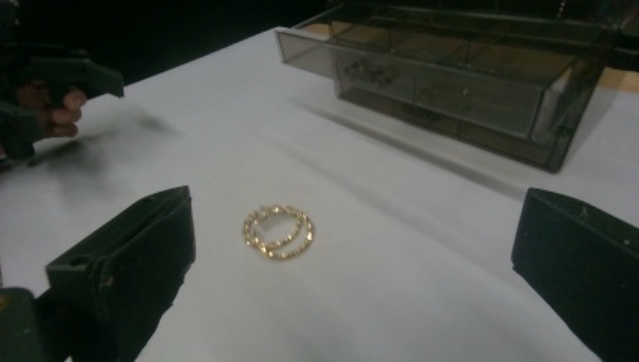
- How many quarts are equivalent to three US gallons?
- Three US gallons are equivalent to 12 US quarts.
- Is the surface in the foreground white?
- Yes, it is white.
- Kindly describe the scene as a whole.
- A white surface holds shiny, gold-coloured circular pieces that resemble jewellery, with a smoky, see-through box with an open drawer behind them. Dark gripper jaws extend into view from the left and right edges. At the upper left, part of another dark device and some fingers can be seen against a black background.
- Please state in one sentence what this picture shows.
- The picture shows gold-coloured rings or hoops lying on a white surface between two dark gripper jaws, with a translucent drawer box behind them.
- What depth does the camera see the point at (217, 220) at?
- 25.9 cm
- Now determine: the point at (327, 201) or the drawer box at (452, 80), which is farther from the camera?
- The point at (327, 201)
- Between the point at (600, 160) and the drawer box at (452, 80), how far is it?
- 15.8 cm
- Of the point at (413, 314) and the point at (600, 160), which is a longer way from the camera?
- The point at (600, 160)
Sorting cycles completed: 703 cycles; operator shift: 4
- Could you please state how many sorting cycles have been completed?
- A total of 703 cycles have been completed.
